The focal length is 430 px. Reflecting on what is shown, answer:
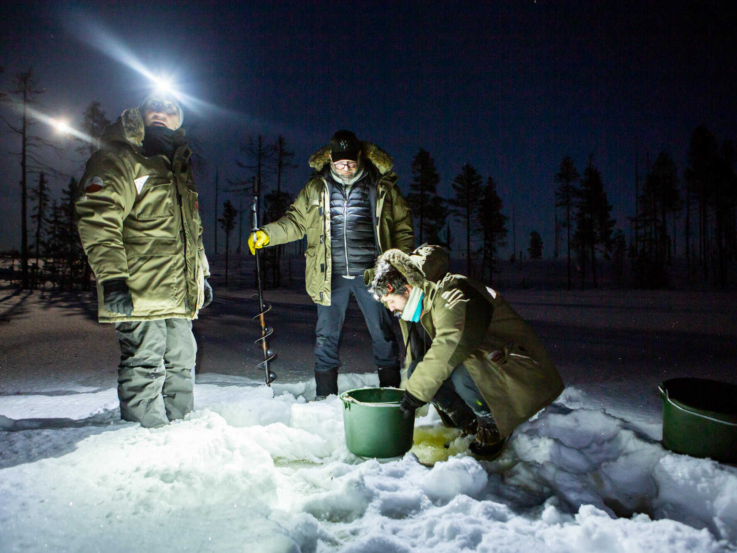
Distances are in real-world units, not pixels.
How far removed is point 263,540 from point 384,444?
1.01 meters

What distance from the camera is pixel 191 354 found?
10.0 feet

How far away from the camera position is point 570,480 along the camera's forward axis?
2.16m

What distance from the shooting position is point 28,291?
16.9 metres

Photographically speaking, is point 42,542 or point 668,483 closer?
point 42,542

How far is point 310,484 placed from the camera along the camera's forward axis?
2.22 metres

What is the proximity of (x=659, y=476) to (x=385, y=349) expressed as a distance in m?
1.90

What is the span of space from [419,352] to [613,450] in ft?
4.15

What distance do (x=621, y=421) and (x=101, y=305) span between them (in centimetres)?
334

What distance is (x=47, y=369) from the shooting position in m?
4.60

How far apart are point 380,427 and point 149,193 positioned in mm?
2035

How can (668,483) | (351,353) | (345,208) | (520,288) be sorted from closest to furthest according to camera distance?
(668,483)
(345,208)
(351,353)
(520,288)

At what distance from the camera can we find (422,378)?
2.42m

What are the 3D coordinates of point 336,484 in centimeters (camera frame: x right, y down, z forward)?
(-16, 102, 212)

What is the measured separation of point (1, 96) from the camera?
54.1ft

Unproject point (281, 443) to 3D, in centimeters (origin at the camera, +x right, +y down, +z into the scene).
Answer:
(-54, 104, 269)

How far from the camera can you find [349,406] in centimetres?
249

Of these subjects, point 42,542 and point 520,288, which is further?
point 520,288

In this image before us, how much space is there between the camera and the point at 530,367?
255cm

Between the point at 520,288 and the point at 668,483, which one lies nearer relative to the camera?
the point at 668,483

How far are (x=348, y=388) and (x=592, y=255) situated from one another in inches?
1475

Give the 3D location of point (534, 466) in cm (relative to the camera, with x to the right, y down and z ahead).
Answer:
(87, 100, 230)

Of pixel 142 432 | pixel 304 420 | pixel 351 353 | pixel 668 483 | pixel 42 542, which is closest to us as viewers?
pixel 42 542
